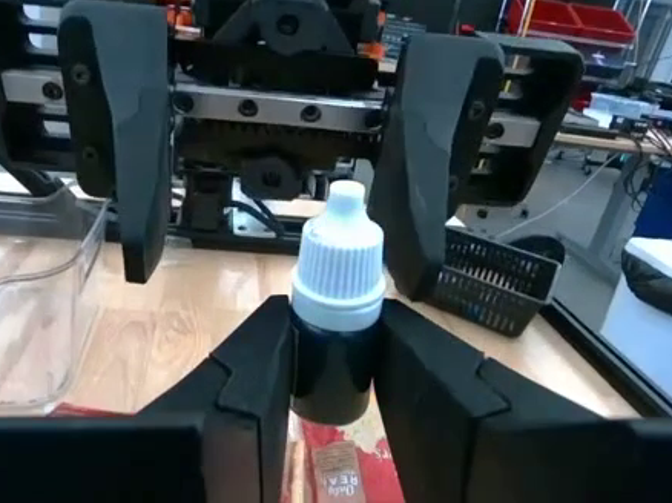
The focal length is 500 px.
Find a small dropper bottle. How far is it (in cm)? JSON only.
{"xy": [336, 279], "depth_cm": 9.2}
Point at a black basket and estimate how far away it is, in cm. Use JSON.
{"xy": [494, 287], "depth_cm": 46.5}
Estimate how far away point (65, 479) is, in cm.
3.5
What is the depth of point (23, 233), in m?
0.533
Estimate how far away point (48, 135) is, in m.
0.174
